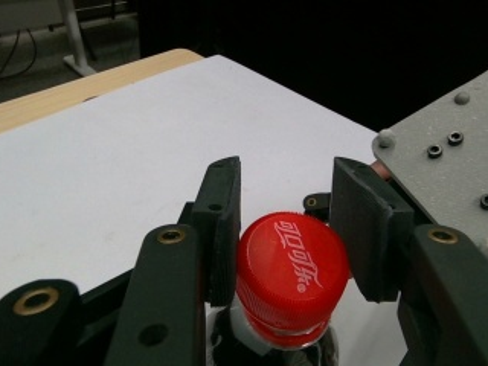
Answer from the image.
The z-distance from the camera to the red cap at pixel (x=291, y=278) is 0.086m.
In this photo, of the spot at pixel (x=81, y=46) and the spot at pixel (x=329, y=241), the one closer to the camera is the spot at pixel (x=329, y=241).
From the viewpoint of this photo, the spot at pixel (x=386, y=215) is 0.077m away.
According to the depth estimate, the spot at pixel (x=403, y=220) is 0.076m from the camera.
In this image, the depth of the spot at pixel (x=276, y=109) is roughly 0.519m.
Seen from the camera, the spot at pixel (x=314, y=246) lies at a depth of 0.093m.
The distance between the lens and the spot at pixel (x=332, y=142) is 0.476m.
